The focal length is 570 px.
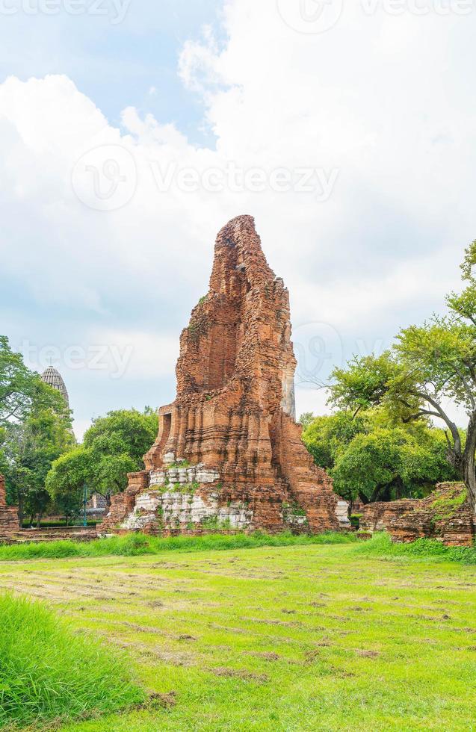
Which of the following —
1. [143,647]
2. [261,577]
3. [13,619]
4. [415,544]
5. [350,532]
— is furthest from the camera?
[350,532]

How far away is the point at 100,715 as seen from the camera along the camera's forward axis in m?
3.96

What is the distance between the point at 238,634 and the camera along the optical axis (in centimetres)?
613

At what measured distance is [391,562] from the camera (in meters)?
13.4

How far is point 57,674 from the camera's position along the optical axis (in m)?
4.04

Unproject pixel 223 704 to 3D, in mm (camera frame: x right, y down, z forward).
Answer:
(-110, 2495, 4164)

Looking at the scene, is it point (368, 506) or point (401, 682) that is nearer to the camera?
point (401, 682)

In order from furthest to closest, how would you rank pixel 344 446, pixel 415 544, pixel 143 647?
pixel 344 446 → pixel 415 544 → pixel 143 647

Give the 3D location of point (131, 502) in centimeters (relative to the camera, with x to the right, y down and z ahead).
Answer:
(-408, 521, 2161)

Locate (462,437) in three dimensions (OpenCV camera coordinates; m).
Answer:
(13.90, 4.42, 35.06)

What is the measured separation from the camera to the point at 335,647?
5605 millimetres

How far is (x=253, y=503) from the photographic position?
1953 centimetres

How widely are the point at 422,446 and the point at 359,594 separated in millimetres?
27286

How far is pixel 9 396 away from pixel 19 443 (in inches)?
144

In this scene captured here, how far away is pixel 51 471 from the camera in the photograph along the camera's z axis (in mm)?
38344

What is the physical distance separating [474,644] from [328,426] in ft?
109

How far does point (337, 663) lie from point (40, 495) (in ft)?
137

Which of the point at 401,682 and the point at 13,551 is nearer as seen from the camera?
the point at 401,682

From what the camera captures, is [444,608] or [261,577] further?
[261,577]

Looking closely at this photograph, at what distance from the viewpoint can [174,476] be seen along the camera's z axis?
2125cm

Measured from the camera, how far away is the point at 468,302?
15.2m

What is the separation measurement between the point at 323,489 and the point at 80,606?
51.4 feet

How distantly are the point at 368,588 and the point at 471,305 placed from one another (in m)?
8.96
